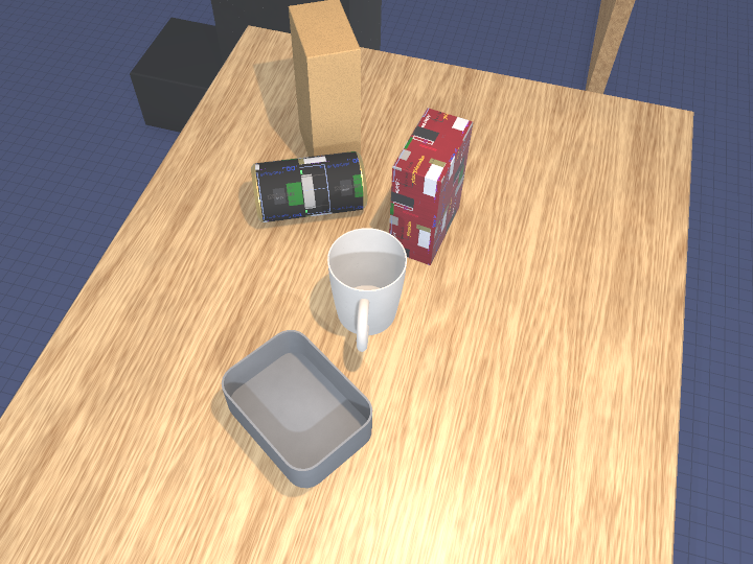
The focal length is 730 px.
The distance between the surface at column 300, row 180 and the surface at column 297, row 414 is 25.3 cm.
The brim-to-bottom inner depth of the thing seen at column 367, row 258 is 8.7 cm.
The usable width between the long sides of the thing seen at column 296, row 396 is 8.9 cm.
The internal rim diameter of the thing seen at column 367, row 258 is 7.3 cm.
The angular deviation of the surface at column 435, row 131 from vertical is 90 deg.
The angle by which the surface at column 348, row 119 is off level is 90 deg.
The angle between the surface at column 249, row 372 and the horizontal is 89 deg.
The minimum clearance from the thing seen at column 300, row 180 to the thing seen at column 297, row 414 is 15.5 cm.
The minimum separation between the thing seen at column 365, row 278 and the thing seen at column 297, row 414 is 2.8 cm.
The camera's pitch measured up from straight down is 35 deg.
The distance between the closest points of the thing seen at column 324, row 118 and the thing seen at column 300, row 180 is 0.7 cm.
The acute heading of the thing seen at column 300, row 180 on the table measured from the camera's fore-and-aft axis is 78 deg.
